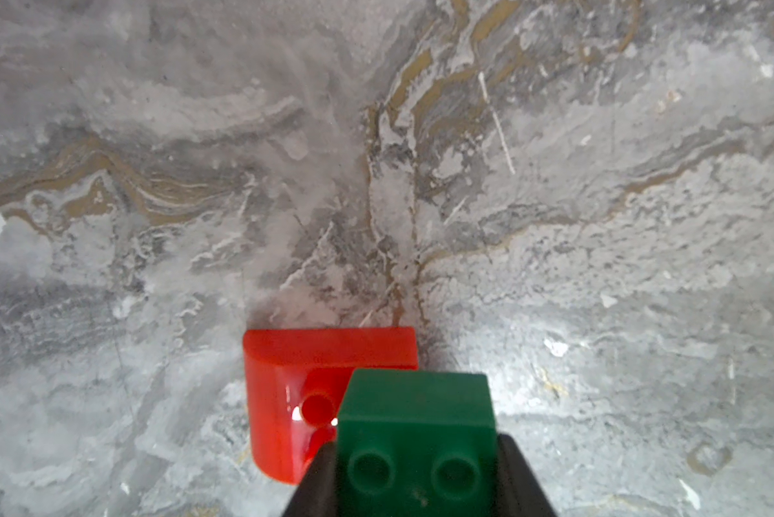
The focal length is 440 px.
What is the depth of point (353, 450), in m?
0.084
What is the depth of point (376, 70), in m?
0.109
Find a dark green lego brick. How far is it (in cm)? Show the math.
Pixel: (415, 431)
Edge pixels: (339, 469), (494, 476)
Apparent span = sqrt((494 - 339)**2 + (476 - 469)**2) = 155 px
Real span ~ 3.0 cm
Distance from the camera = focal length * real span / apparent span = 440 * 3.0 / 155 = 8.5 cm
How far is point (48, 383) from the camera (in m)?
0.122
